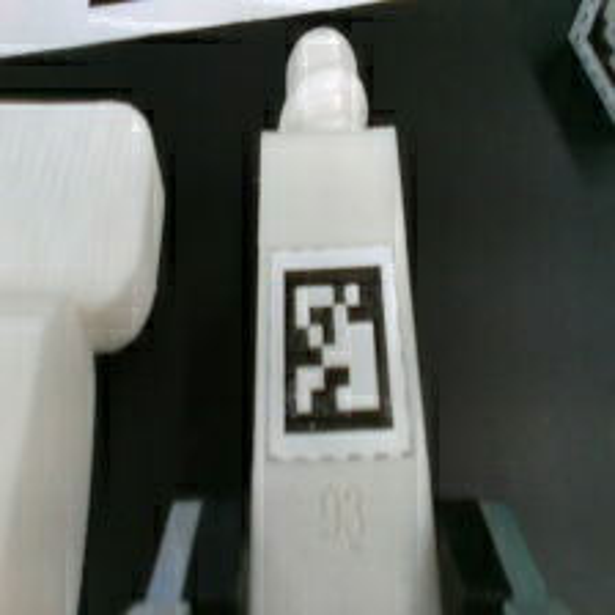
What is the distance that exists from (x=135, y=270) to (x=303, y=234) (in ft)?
0.15

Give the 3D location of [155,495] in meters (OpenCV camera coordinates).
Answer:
(-0.038, 0.026, 0.105)

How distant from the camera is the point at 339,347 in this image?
2.98 inches

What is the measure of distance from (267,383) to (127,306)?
0.150 feet

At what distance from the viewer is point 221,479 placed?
4.20 inches

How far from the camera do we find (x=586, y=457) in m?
0.11

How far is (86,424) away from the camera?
0.328 ft

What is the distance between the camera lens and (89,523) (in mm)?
103

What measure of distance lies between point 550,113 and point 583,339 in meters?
0.05

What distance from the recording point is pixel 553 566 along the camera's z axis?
0.10 meters

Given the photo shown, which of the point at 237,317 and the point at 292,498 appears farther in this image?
the point at 237,317

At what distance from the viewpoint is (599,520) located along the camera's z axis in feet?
0.35

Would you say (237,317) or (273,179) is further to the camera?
(237,317)

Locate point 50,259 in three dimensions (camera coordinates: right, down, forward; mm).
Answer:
(-59, -6, 99)

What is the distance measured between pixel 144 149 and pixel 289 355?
0.192ft

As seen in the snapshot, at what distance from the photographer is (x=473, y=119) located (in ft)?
0.48

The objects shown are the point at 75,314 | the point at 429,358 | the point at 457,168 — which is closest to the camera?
the point at 75,314

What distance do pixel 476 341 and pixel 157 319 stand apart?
8.8cm

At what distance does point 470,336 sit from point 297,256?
0.06 m

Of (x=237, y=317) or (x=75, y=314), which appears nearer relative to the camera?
(x=75, y=314)

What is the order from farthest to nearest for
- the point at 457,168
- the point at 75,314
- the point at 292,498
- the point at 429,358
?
the point at 457,168 → the point at 429,358 → the point at 75,314 → the point at 292,498

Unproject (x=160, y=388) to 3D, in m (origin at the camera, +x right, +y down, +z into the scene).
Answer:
(-0.040, 0.013, 0.114)

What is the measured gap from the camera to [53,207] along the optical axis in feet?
0.34
